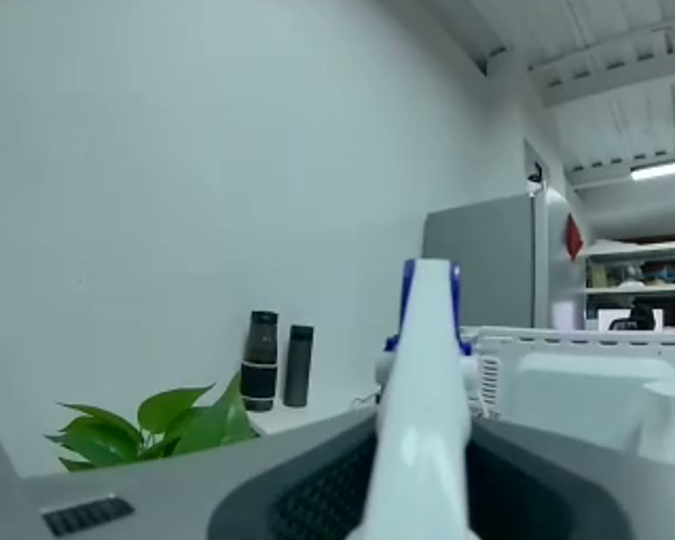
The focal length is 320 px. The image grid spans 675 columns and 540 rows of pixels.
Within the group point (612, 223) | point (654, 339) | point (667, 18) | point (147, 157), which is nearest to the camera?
point (654, 339)

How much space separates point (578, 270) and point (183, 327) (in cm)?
133.0

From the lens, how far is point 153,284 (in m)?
0.773

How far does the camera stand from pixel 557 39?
1396mm

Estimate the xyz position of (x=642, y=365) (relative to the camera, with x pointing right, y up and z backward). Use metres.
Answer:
(0.393, -0.136, -0.293)

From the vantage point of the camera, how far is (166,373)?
2.528 ft

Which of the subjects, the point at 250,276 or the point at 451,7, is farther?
the point at 451,7

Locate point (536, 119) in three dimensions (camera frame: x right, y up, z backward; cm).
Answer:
(124.5, 99.6, -168.0)

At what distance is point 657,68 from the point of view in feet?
3.735

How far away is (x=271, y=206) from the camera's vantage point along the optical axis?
0.945 metres

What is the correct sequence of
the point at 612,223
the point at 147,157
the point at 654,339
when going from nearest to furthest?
the point at 654,339, the point at 147,157, the point at 612,223

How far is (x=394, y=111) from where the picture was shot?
48.65 inches

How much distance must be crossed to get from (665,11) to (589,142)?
1.454 m

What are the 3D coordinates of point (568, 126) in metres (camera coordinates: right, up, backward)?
(1.870, 1.234, -2.067)

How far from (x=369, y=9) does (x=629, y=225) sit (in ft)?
10.600

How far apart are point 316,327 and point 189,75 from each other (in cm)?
81.5

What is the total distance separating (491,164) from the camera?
5.173 feet

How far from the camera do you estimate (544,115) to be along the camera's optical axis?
1.786 meters

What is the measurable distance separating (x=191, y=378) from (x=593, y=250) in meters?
3.107

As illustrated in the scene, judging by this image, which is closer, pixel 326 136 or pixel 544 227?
pixel 544 227

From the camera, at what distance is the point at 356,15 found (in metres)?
1.149

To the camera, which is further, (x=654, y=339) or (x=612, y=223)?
(x=612, y=223)

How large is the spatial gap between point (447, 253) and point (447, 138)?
659 millimetres
